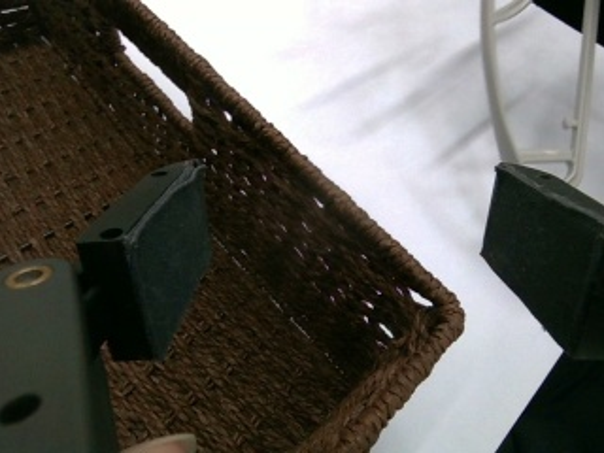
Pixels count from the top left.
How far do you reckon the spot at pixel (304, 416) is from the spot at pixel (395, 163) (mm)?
202 millimeters
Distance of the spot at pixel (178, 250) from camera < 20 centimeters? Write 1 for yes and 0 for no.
1
